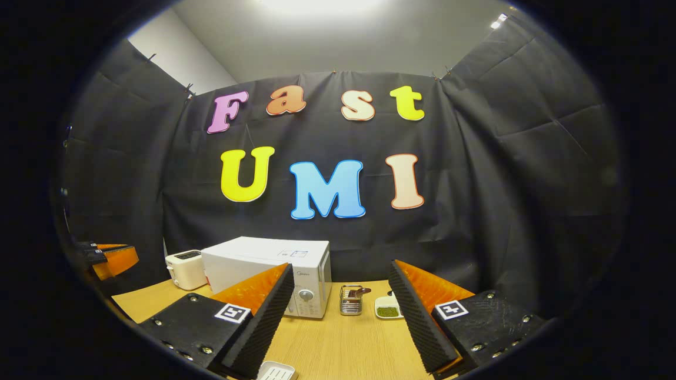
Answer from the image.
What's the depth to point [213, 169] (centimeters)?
87.7

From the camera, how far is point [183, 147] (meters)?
0.882

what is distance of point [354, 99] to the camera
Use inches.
36.5

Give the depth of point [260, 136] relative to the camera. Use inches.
35.7

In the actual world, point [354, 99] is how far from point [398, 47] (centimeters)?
141.7

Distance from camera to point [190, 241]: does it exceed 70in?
nope

